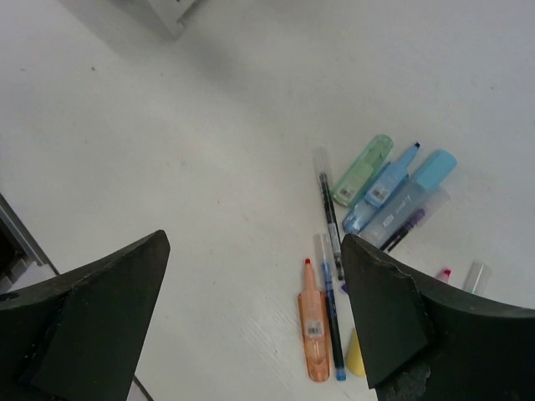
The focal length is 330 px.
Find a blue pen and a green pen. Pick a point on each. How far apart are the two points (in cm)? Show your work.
Blue pen: pixel (322, 242), depth ~ 34.2 cm
Green pen: pixel (348, 190), depth ~ 33.4 cm
Offset across the image ~ 6.0 cm
Depth offset = 34.2 - 33.4 = 0.8 cm
Straight-line distance = sqrt(offset across the image**2 + depth offset**2) = sqrt(6.0**2 + 0.8**2) = 6.1 cm
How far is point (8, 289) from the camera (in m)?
0.409
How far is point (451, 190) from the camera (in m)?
0.327
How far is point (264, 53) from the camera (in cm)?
39.6
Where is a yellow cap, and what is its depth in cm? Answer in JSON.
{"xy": [354, 359], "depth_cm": 30.6}
